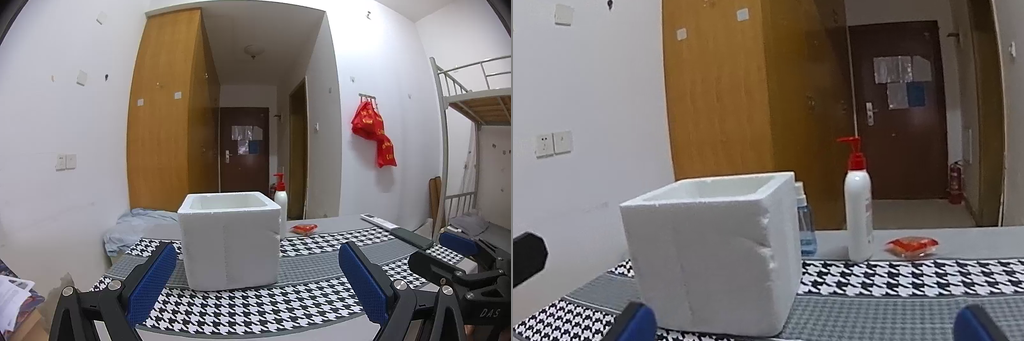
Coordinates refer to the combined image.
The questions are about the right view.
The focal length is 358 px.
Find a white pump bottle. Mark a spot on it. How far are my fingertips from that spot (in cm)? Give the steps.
Where the fingertips would meet: at (807, 302), depth ≈ 12.9 cm
White pump bottle: at (858, 214), depth ≈ 55.6 cm
Forward = object depth - fingertip depth = 55.6 - 12.9 = 42.7 cm
Right of the fingertips ≈ 8.4 cm
Down from the fingertips ≈ -1.8 cm
Distance = √(forward² + right² + down²) = √(42.7² + 8.4² + (-1.8)²) = 43.6 cm
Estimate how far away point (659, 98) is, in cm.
170.8
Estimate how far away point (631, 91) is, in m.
1.499
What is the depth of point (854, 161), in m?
0.564
